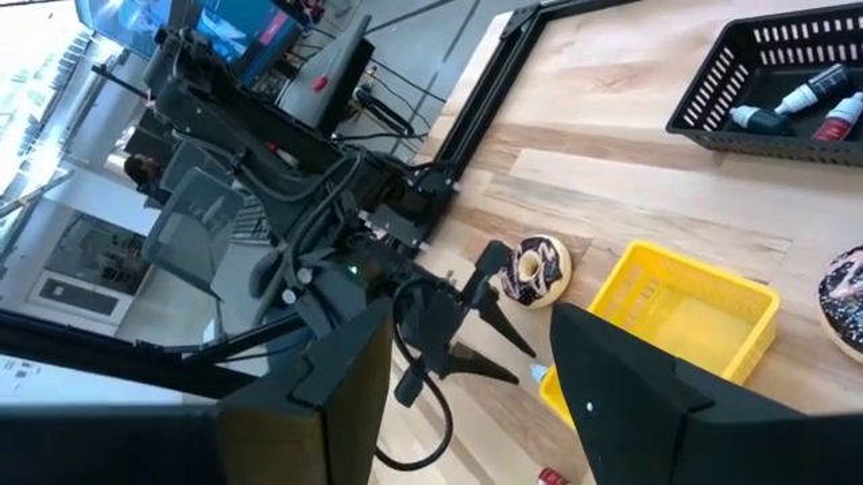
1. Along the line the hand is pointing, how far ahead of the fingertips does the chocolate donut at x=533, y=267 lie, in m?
Around 0.340 m to go.
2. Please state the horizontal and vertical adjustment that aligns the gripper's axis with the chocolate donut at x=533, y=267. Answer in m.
It's 0.098 m to the right and 0.135 m down.
